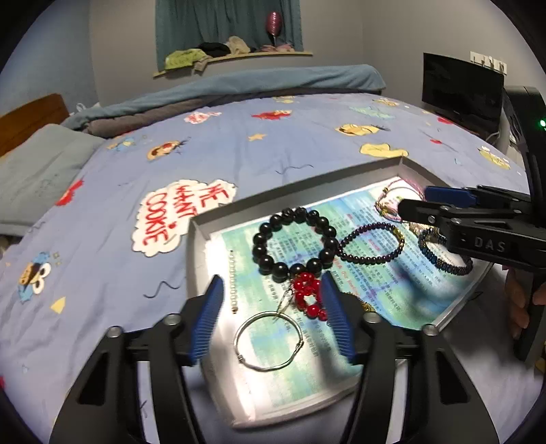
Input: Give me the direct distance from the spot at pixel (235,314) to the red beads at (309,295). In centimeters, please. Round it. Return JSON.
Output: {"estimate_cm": 6}
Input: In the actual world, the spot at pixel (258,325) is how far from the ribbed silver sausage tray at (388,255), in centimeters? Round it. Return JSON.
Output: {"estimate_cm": null}
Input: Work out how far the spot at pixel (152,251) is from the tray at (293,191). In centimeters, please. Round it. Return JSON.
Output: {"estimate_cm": 17}
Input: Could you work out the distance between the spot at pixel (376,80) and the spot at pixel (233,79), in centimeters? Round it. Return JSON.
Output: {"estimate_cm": 80}
